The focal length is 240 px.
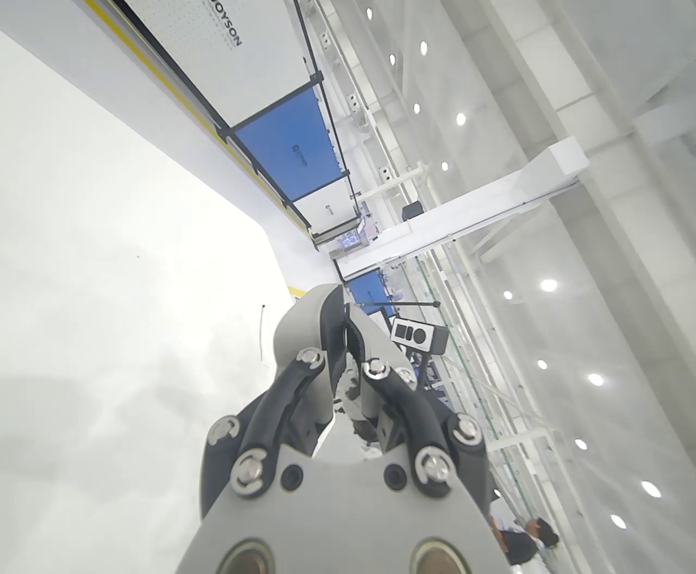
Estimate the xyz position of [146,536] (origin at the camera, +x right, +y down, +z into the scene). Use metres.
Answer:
(-0.152, 0.193, 0.192)

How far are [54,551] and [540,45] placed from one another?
14.246ft

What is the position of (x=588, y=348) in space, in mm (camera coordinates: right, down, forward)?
(3126, 718, 3045)

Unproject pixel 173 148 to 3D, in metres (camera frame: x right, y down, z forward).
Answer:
(-0.762, -0.656, 1.117)

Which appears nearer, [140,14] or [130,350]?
[130,350]

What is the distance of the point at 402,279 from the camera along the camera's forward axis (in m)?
4.470

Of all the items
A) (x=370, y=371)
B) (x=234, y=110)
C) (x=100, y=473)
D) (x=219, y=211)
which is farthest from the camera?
(x=234, y=110)

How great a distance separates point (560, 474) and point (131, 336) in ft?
19.134

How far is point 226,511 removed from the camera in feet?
0.174

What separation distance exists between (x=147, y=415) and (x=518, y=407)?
5.344m

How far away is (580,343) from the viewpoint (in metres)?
3.123

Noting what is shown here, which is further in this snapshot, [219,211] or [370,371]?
[219,211]

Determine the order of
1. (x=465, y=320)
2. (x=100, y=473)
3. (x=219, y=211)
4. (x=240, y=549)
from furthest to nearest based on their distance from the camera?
(x=465, y=320) > (x=219, y=211) > (x=100, y=473) > (x=240, y=549)

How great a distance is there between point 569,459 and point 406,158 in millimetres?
5462

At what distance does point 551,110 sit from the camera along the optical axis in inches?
101.36

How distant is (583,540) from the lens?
3.719 meters

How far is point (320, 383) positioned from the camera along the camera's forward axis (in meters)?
0.087

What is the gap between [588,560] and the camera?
3.724 meters

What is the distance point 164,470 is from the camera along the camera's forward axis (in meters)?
0.222

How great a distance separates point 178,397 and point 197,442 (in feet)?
0.176

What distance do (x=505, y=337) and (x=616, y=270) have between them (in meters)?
1.918

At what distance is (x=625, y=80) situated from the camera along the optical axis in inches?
88.13

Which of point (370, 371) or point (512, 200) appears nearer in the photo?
point (370, 371)
